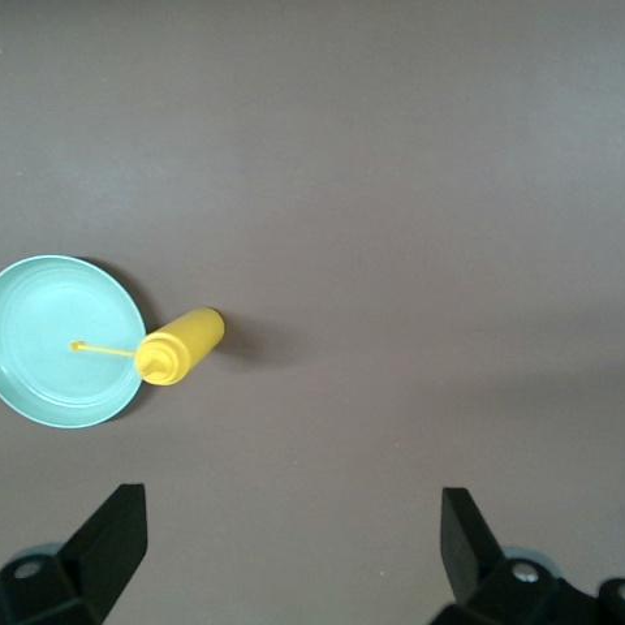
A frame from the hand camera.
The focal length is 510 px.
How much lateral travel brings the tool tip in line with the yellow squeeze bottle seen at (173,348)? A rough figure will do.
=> 12 centimetres to the left.
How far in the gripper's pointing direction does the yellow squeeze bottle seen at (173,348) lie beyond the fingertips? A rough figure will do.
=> 26 centimetres.
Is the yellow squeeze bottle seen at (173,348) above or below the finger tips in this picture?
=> Above.
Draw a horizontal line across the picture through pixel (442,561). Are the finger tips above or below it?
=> Above.
